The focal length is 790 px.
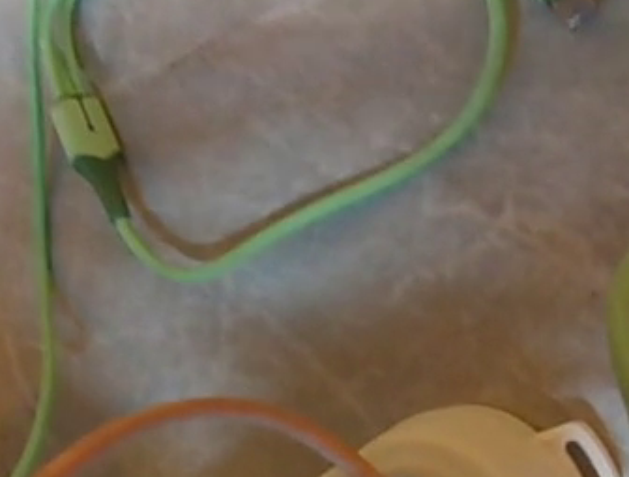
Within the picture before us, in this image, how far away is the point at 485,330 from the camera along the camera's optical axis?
15.7 cm

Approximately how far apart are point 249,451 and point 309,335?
35 mm

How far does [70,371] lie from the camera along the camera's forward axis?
0.755 feet

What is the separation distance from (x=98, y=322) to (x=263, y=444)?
65 mm

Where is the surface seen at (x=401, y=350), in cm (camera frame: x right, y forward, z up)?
(1.9, 16.8, -2.4)

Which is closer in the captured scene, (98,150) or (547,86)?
(547,86)

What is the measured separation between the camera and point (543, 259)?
0.151m

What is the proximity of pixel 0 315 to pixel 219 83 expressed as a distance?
11.7cm

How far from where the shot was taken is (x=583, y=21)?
14.5cm

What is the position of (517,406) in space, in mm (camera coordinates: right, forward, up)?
(41, 153, -33)

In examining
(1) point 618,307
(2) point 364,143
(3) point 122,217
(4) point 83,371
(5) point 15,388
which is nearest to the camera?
(1) point 618,307

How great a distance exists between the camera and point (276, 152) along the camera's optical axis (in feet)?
0.610

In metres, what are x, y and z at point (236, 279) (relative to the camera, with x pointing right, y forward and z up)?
(-0.019, 0.193, -0.010)

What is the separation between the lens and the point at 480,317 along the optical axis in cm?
15.8

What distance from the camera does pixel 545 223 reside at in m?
0.150

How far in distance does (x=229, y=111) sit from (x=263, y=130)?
0.039 feet

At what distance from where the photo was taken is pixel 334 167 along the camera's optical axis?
0.582 feet

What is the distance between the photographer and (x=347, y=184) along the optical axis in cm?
17.6

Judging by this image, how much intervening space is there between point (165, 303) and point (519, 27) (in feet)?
0.374

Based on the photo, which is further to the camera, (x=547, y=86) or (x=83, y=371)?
(x=83, y=371)

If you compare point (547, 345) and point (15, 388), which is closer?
point (547, 345)

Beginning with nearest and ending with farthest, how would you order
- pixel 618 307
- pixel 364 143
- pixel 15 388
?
pixel 618 307 < pixel 364 143 < pixel 15 388

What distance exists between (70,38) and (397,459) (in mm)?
161
